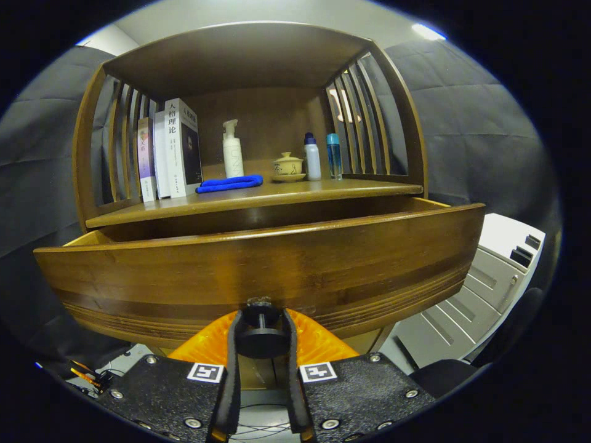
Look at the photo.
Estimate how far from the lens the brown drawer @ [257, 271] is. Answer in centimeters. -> About 13.0 centimeters.
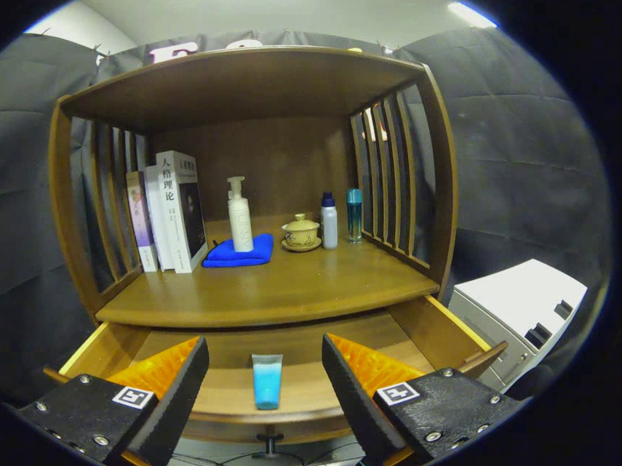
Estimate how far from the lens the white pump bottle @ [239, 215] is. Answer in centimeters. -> About 47.3 centimeters.
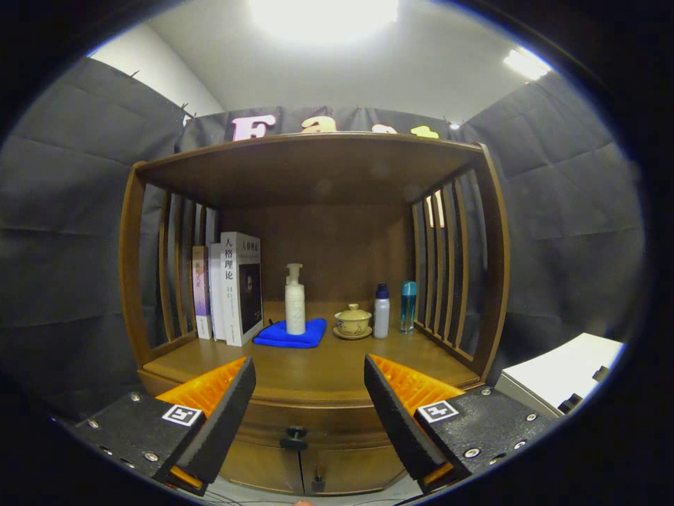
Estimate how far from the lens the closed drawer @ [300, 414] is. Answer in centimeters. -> About 22.2 centimeters.
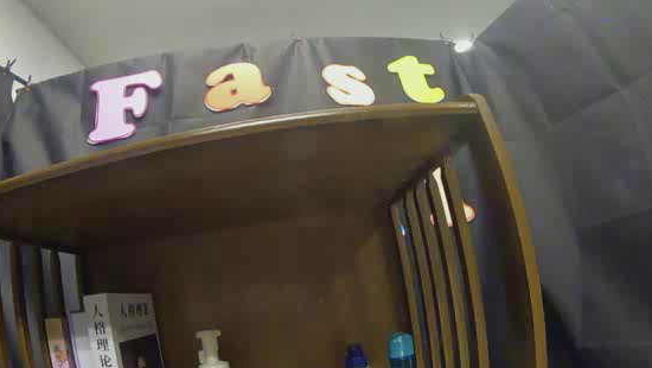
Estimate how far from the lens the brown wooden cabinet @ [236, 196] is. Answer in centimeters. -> About 45.4 centimeters.
